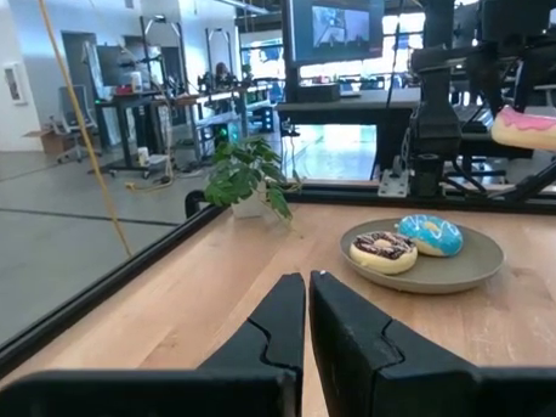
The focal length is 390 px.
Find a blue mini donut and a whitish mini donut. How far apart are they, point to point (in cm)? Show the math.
Blue mini donut: at (436, 235), depth ≈ 49.7 cm
Whitish mini donut: at (381, 251), depth ≈ 47.0 cm
Difference in the image plane ≈ 8.0 cm
Depth difference = 49.7 - 47.0 = 2.7 cm
Total distance = √(difference in the image plane² + depth difference²) = √(8.0² + 2.7²) = 8.4 cm
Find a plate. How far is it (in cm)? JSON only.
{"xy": [471, 265], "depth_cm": 47.6}
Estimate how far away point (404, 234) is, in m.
0.52
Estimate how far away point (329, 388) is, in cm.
8.7
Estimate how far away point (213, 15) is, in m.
4.68
